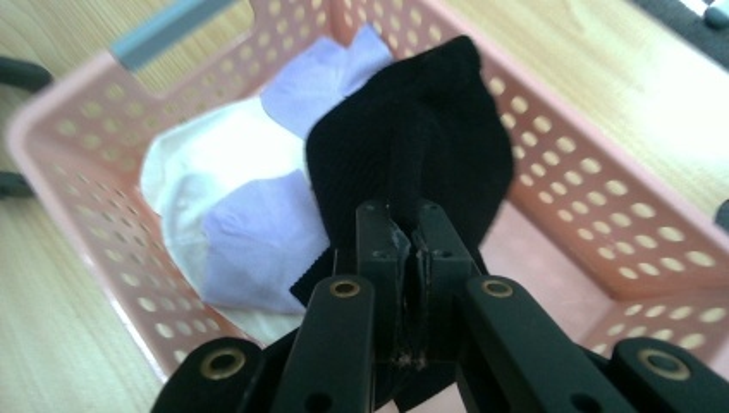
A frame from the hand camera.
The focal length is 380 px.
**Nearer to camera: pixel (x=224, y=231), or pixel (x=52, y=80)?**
pixel (x=224, y=231)

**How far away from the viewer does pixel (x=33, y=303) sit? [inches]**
9.5

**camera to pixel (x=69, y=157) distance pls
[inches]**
8.1

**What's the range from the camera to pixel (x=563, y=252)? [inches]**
9.1

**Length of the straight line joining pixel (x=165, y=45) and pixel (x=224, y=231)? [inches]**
4.3

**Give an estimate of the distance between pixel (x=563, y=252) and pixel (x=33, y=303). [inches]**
13.4

